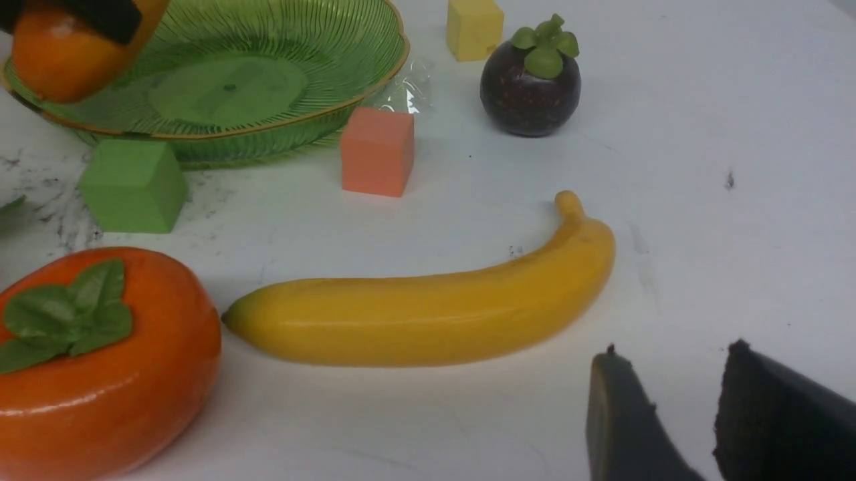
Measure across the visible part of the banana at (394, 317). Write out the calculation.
Real size ≈ 16.7 cm
Edges: (274, 356), (614, 247)
Size in pixels = sqrt((614 - 274)^2 + (356 - 247)^2) = 357 px
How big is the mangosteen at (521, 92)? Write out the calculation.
Real size ≈ 6.8 cm
Edges: (491, 118), (577, 46)
Size in pixels = sqrt((577 - 491)^2 + (118 - 46)^2) = 112 px
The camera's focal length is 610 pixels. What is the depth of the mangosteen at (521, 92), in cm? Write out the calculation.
Distance from the camera = focal length * real size / size in pixels = 610 * 6.8 / 112 = 37.0 cm
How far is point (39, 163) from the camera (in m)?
0.370
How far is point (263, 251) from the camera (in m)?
0.321
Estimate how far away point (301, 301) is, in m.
0.256
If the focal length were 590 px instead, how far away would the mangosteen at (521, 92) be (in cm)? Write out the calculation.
Distance from the camera = focal length * real size / size in pixels = 590 * 6.8 / 112 = 35.8 cm
